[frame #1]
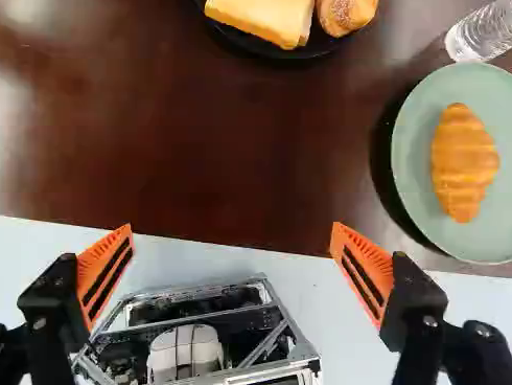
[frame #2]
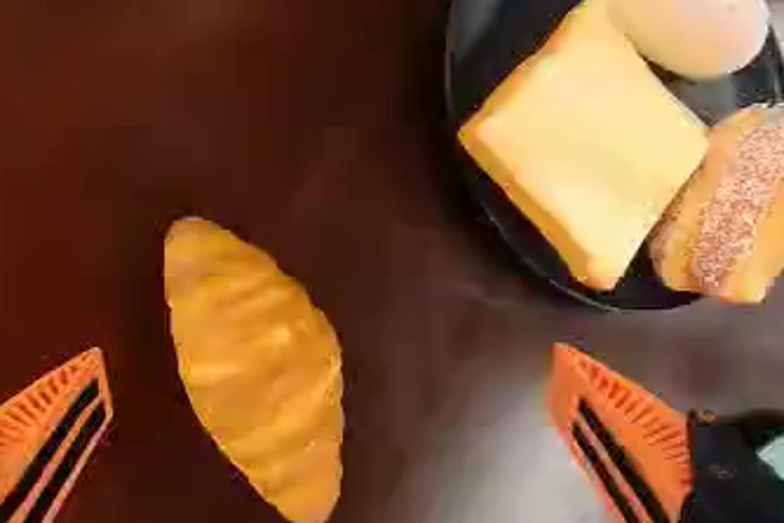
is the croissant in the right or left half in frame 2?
left

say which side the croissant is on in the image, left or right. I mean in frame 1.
right

